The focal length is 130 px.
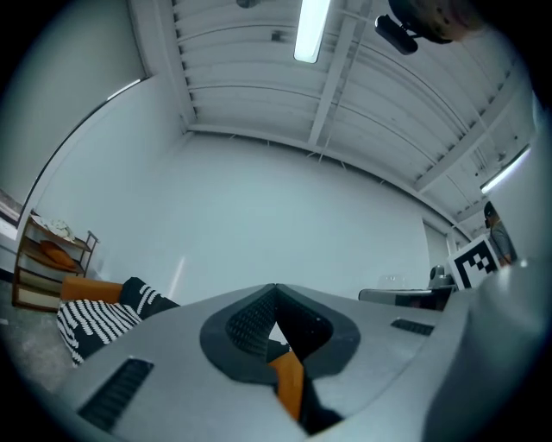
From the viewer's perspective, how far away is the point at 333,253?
3.847ft

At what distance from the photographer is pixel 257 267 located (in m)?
1.056

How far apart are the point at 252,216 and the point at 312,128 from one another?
1.266 meters

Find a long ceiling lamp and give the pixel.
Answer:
(312, 30)

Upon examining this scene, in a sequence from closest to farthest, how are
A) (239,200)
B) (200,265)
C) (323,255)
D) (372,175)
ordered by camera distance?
(200,265) → (323,255) → (239,200) → (372,175)

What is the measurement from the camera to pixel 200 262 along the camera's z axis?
1009 millimetres

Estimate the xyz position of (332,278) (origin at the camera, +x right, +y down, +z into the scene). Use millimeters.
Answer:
(512, 525, 1070)

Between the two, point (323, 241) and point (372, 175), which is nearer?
point (323, 241)

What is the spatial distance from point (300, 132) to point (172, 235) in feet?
6.443

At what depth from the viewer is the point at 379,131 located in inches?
46.33

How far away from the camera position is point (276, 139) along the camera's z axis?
5.159 ft

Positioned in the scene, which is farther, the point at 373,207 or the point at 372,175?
the point at 372,175

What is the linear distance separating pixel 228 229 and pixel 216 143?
1395 millimetres

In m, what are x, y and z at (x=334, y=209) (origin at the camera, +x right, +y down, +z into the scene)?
(0.655, -0.126, 1.388)

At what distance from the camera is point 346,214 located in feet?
4.520

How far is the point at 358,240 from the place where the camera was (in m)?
1.257

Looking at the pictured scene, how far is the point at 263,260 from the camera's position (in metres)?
1.086

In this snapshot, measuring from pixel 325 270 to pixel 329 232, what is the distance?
0.384 m
